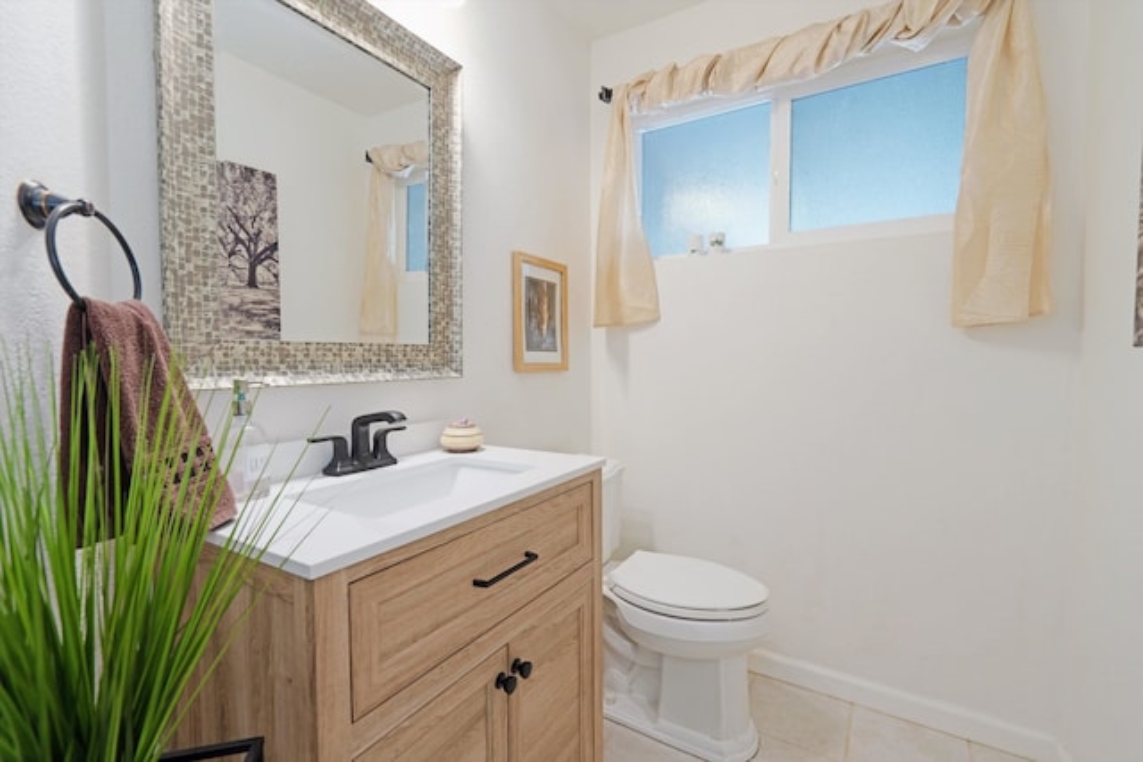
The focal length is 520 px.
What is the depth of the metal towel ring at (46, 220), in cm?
75.0
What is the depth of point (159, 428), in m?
0.708
